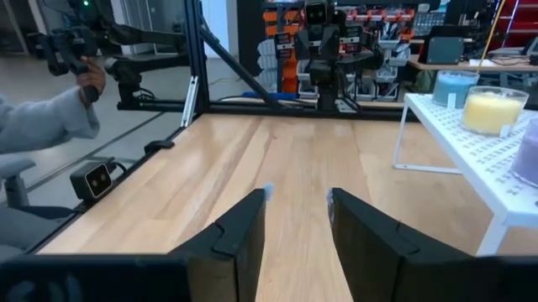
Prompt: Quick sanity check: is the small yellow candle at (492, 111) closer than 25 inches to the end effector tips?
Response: yes

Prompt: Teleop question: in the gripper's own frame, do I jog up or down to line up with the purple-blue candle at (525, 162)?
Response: down

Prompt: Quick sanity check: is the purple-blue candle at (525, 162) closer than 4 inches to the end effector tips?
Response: no

